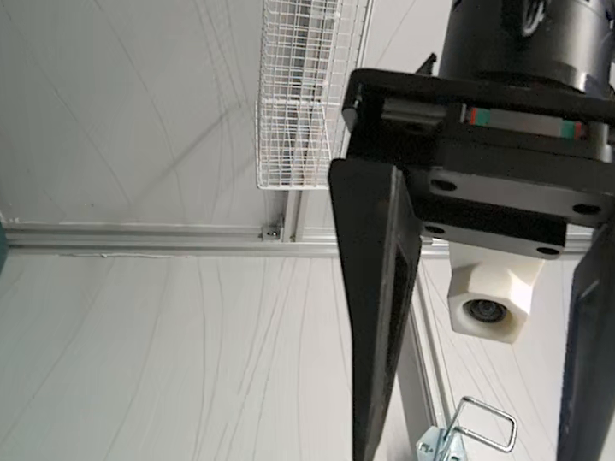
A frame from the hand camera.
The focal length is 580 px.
is pixel <280, 415> closer than 1800 millimetres to the camera
A) Yes
B) No
A
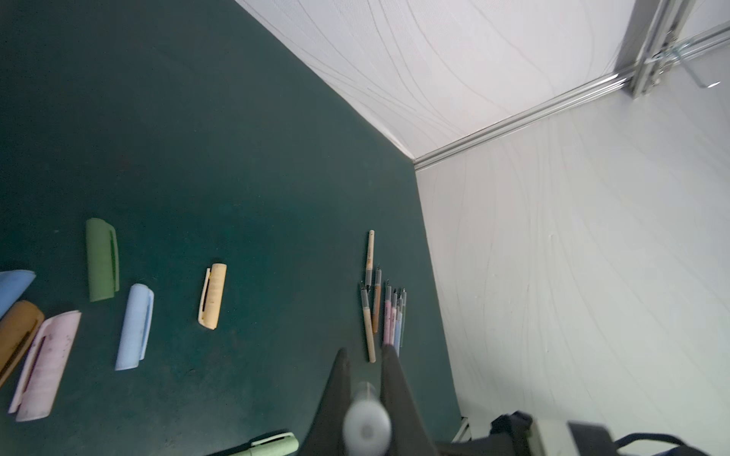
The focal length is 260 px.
is pixel <115, 118> closer than 100 millimetres to the camera
A) No
B) Yes
A
